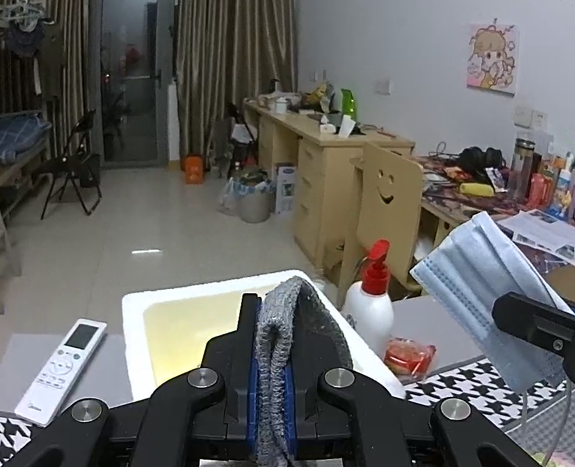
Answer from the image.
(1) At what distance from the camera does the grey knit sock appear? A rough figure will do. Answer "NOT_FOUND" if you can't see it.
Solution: 86 mm
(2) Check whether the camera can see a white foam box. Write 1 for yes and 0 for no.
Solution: 1
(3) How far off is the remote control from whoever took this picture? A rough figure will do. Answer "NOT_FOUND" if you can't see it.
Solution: 371 mm
